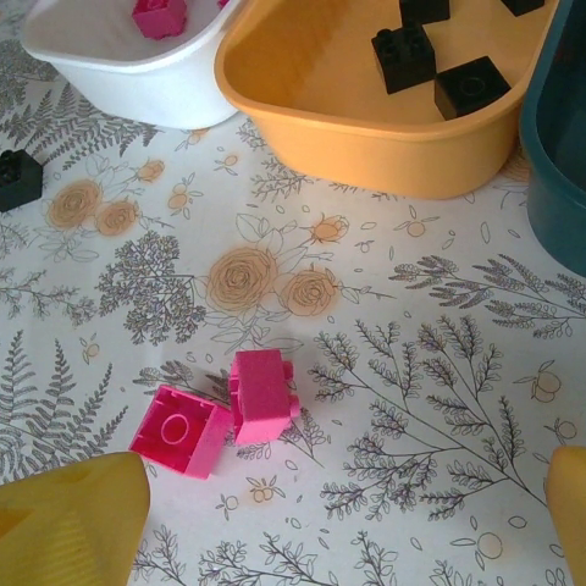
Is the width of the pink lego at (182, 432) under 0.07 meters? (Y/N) Y
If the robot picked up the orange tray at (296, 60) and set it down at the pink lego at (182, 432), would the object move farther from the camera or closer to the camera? Closer
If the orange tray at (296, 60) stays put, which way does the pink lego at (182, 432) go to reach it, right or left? Right
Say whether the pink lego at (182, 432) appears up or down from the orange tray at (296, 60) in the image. Down
